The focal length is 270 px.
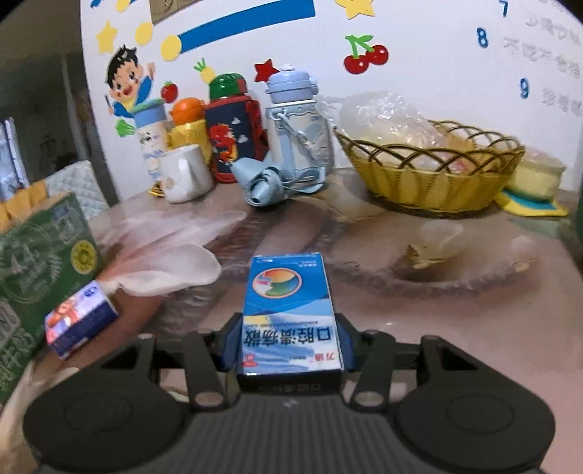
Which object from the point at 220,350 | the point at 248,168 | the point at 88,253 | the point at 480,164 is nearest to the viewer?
the point at 220,350

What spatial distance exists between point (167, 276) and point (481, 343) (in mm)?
271

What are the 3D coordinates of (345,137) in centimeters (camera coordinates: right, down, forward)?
(5.8, -12.6, 26.7)

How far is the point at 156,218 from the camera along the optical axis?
389mm

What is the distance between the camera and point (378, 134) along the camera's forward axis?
248 mm

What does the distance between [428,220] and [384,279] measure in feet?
0.38

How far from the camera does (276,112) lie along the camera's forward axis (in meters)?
0.36

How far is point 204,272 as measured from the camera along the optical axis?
24.6 cm

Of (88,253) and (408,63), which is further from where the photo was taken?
(408,63)

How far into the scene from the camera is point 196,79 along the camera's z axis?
0.46 m

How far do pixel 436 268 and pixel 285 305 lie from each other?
5.60 inches

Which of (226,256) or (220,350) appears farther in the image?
(226,256)

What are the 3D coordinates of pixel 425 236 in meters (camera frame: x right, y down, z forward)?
(0.132, -0.018, 0.243)

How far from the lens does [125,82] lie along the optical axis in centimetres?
50.2

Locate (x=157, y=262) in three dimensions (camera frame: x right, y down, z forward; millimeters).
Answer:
(-148, 8, 274)

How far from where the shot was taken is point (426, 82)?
343mm

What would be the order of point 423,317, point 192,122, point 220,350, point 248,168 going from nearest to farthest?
1. point 220,350
2. point 423,317
3. point 248,168
4. point 192,122

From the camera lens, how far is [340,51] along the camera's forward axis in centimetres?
36.2

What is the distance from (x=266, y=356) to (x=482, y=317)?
0.490 ft

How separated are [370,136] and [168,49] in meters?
0.52

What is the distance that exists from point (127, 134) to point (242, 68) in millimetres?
397

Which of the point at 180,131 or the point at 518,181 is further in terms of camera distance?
the point at 180,131

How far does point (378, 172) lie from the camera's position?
0.867ft
